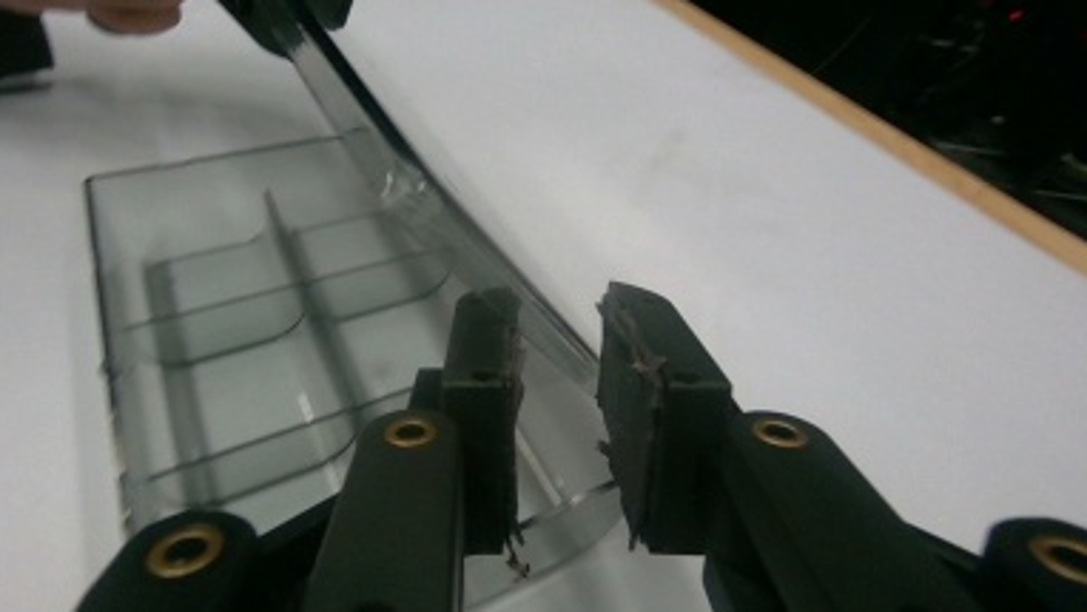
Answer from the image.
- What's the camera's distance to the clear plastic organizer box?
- 0.243 m
